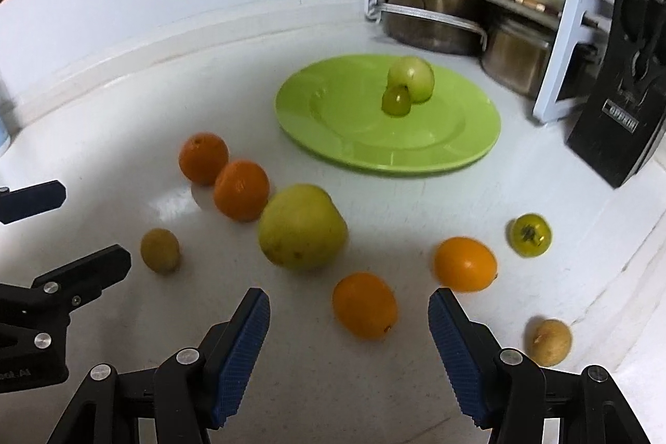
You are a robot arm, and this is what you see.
Input: Suppose the small green fruit at (396, 100) is rotated so it points at the green tomato at (531, 234). Does it then point right or left in the camera's view?
a: left
b: right
Output: b
Input: Which way, left or right, is the wrong direction to pan the camera to centre the green tomato at (531, 234)?
a: right
b: left
Output: b
Input: Suppose a depth-based mist overlay is applied to the picture. Which of the green tomato at (531, 234) or the green apple would be hidden more by the mist?
a: the green tomato
b: the green apple
Output: b
Input: If you listed the objects in the order a Hebrew reader scans a line, which comes last, the green apple or the large yellow-green fruit at (302, 225)?
a: the large yellow-green fruit
b: the green apple
Output: a
Input: Rebuilding this photo as paper cutout layers, should the green apple be placed in front of the large yellow-green fruit at (302, 225)?
a: yes
b: no
Output: b
Input: If the large yellow-green fruit at (302, 225) should be pushed toward the green apple, do the fingers go on its right or left side in the camera image?
a: right
b: left
Output: b
